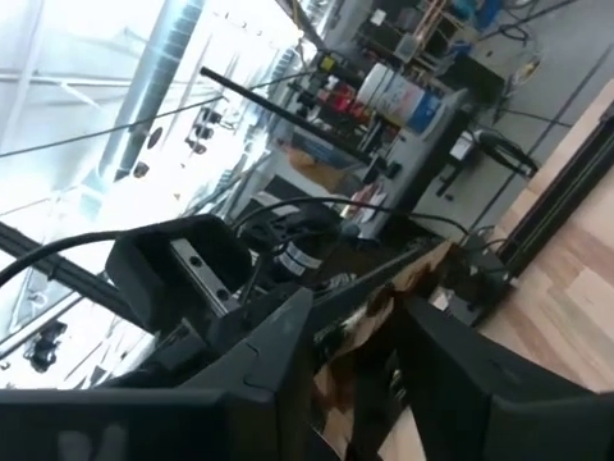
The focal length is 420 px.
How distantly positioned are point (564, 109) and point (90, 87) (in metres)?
3.590

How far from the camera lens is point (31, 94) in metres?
2.948

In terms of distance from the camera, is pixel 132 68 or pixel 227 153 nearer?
pixel 132 68

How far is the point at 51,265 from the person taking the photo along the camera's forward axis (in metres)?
0.728

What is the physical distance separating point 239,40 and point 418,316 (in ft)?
15.812

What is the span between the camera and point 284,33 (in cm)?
451.1

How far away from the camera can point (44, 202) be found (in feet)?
12.021

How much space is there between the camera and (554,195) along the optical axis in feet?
2.123

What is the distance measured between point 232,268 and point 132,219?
14.571ft

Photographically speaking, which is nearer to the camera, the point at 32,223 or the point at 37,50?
the point at 37,50

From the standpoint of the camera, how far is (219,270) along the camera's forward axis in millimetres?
207

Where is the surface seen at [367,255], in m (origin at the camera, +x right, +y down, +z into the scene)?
(0.083, 0.034, 0.561)

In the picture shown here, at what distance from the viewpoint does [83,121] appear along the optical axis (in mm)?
3605

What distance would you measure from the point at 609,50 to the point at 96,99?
12.667ft

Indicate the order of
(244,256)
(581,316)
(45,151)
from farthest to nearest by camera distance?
(45,151), (581,316), (244,256)

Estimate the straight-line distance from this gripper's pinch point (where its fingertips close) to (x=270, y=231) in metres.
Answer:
0.335

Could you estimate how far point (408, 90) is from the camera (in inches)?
41.37

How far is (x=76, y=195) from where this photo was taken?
3878mm

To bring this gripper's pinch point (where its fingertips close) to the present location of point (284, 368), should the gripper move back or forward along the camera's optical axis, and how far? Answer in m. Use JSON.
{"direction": "back", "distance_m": 0.043}

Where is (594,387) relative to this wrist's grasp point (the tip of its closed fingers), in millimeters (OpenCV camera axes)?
(287, 144, 312)

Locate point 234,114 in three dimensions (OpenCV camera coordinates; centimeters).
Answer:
(-79.7, -127.8, 460.1)

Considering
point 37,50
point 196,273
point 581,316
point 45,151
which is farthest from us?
point 45,151

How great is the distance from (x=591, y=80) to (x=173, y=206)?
12.453 feet

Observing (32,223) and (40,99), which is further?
(32,223)

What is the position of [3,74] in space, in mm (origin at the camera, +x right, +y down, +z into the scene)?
(-1942, -993, 2664)

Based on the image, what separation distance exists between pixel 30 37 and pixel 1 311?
81.61 inches

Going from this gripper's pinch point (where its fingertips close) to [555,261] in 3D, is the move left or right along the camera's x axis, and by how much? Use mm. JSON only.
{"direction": "right", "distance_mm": 344}
